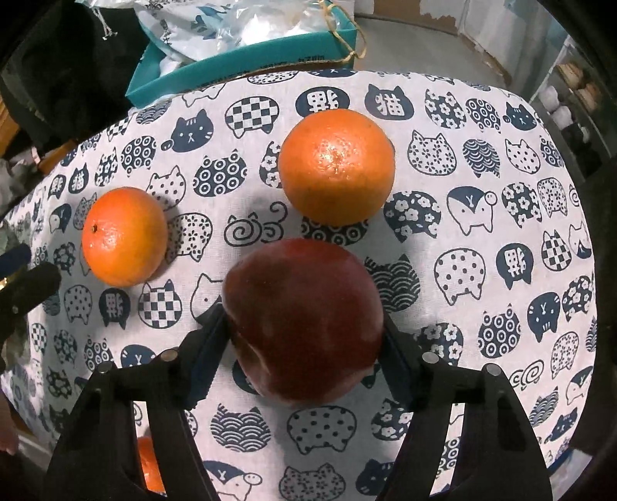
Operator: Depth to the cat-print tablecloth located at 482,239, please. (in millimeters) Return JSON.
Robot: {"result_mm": 129}
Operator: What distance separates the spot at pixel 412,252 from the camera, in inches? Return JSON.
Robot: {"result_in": 5.4}
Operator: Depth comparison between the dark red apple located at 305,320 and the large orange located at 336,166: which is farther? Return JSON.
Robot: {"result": "large orange"}
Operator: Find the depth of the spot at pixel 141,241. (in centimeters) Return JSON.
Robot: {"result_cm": 11.5}
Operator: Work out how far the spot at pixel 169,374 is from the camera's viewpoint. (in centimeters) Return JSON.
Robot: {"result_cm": 6.5}
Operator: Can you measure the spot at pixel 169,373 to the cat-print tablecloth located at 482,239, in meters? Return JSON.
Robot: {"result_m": 0.190}
